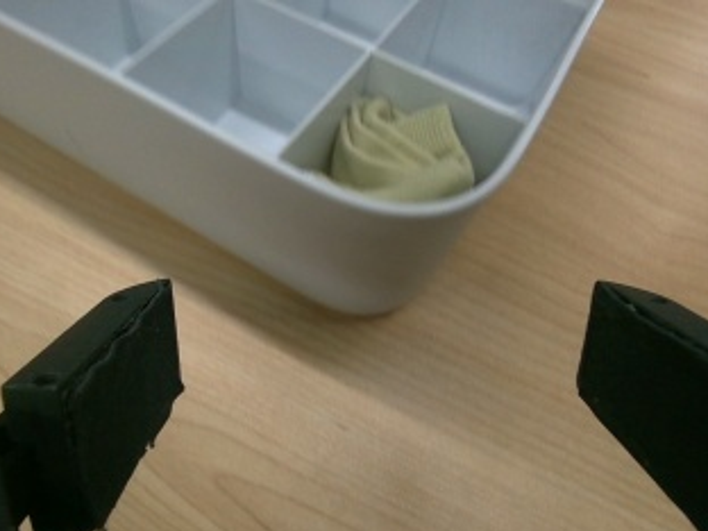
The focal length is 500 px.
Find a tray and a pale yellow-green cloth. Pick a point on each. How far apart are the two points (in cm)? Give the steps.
Tray: at (189, 94), depth ≈ 19.4 cm
Pale yellow-green cloth: at (400, 159), depth ≈ 16.8 cm
Offset across the image ≈ 8.6 cm
Depth offset = 19.4 - 16.8 = 2.6 cm
Total distance = √(offset across the image² + depth offset²) = √(8.6² + 2.6²) = 9.0 cm
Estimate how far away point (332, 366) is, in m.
0.18
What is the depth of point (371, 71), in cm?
18.0
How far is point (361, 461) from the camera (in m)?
0.16
